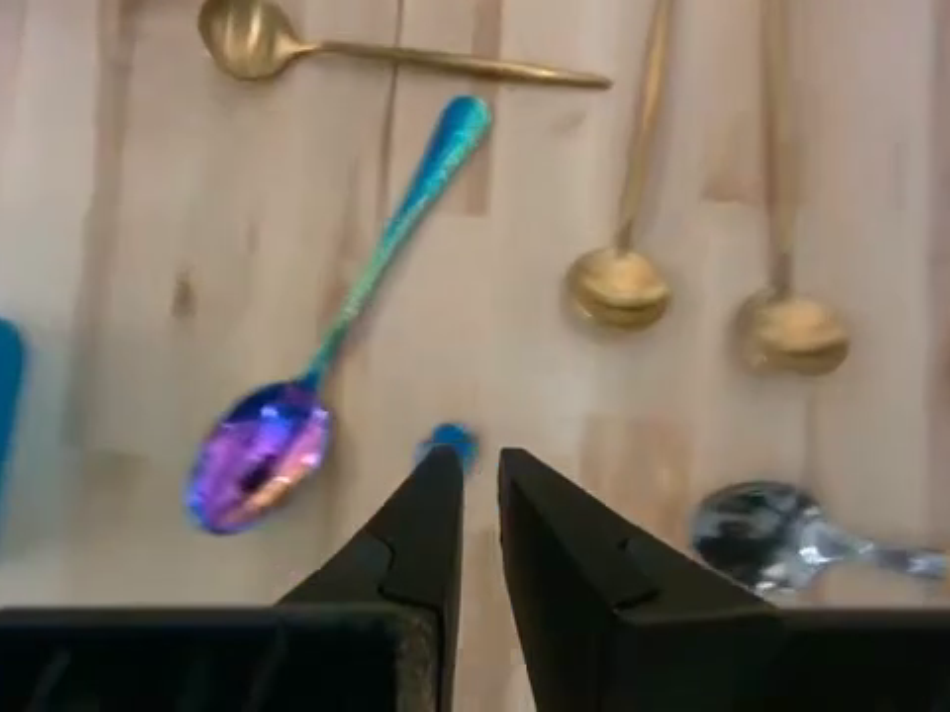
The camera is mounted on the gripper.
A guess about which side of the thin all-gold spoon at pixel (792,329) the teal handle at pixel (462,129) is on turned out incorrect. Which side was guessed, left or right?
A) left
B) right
B)
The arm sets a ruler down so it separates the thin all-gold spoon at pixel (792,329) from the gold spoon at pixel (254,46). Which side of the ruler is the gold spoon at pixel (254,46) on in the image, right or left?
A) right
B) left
B)
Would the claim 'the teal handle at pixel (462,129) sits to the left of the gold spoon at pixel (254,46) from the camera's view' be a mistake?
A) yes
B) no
A)
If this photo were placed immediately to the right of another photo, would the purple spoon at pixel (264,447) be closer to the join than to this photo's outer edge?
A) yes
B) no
A)
